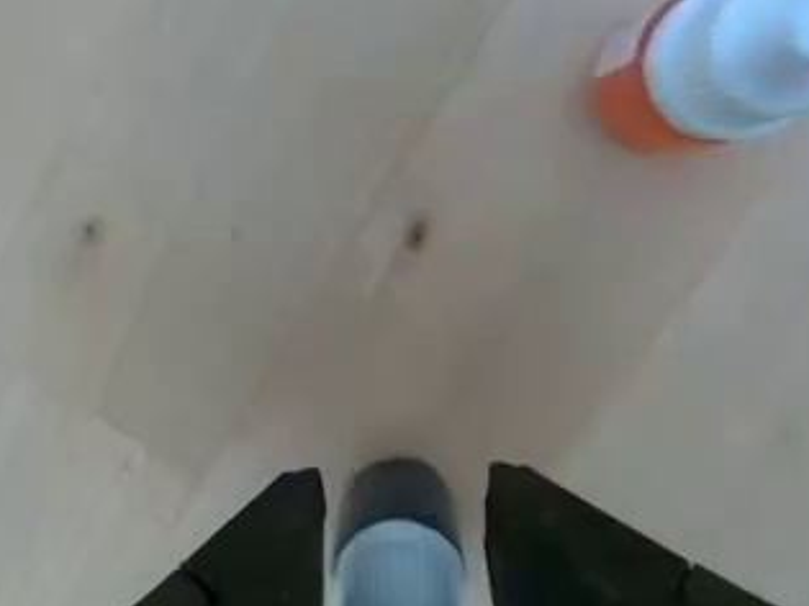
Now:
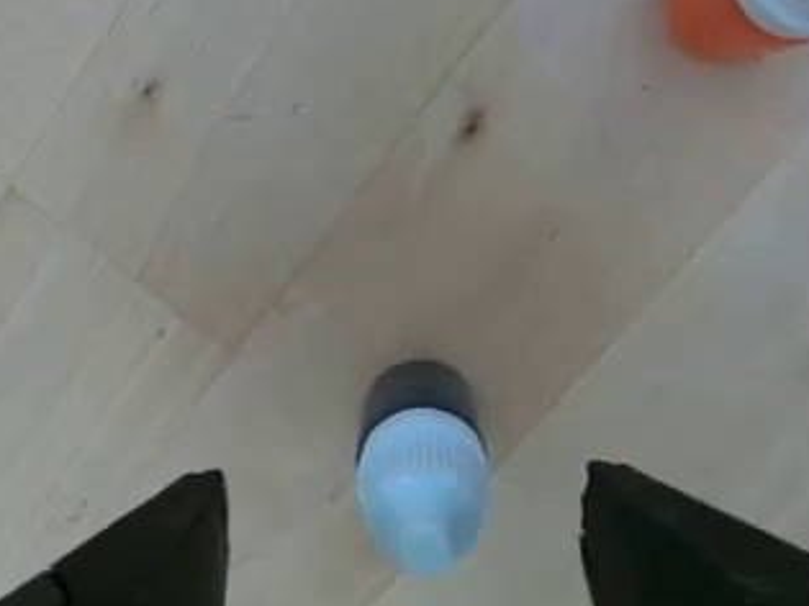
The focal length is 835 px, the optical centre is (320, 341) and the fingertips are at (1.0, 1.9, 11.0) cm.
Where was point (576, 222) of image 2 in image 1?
[532, 316]
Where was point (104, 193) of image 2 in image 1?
[55, 333]
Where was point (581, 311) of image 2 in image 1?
[548, 402]
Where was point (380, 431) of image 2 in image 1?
[353, 548]
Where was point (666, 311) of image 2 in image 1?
[635, 396]
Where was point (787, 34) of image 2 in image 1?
[709, 137]
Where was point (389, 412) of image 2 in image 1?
[361, 524]
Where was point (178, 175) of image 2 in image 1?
[128, 309]
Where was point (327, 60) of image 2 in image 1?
[263, 183]
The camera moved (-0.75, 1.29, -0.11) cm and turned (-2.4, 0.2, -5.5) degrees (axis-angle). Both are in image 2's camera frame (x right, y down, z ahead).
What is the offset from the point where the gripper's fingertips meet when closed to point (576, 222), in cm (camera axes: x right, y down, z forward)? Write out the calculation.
Match in image 1: (532, 316)
Lens distortion: small
With the camera's turn undone = (532, 316) rotated by (2.4, -0.2, 5.5) degrees = (532, 301)
Parallax in y = 301 - 222 = 79 px
Pixels from centre = 301 - 341 = -40 px
Depth = (focal length * move down - pixels from centre * move ahead) / parallax = (835 * 1.29 - (-40) * (-0.11)) / 79 = (1077.15 - 4.4) / 79 = 1072.75 / 79 = 13.6 cm
Right of the camera = (x - centre x) * depth / focal length = (576 - 320) * 13.6 / 835 = 4.2 cm
Down from the camera = (y - centre y) * depth / focal length = (222 - 341) * 13.6 / 835 = -1.9 cm
Offset = (right, down, depth) - fingertips = (4.2, -1.9, 13.6) - (1.0, 1.9, 11.0) = (3.2, -3.8, 2.6) cm
Between the fingers? no
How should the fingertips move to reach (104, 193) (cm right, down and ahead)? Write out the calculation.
Match in image 1: (55, 333)
Lens distortion: small
With the camera's turn undone = (55, 333) rotated by (2.4, -0.2, 5.5) degrees = (55, 272)
Parallax in y = 272 - 193 = 79 px
Pixels from centre = 272 - 341 = -69 px
Depth = (focal length * move down - pixels from centre * move ahead) / parallax = (835 * 1.29 - (-69) * (-0.11)) / 79 = (1077.15 - 7.59) / 79 = 1069.56 / 79 = 13.5 cm
Right of the camera = (x - centre x) * depth / focal length = (104 - 320) * 13.5 / 835 = -3.5 cm
Down from the camera = (y - centre y) * depth / focal length = (193 - 341) * 13.5 / 835 = -2.4 cm
Offset = (right, down, depth) - fingertips = (-3.5, -2.4, 13.5) - (1.0, 1.9, 11.0) = (-4.5, -4.3, 2.5) cm
Between the fingers? no
